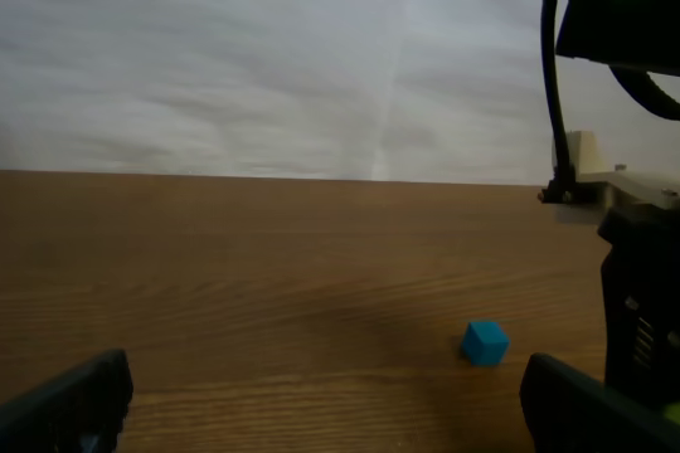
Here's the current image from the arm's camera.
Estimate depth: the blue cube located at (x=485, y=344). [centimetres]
~33.7 centimetres
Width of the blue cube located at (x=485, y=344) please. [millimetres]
~38 millimetres
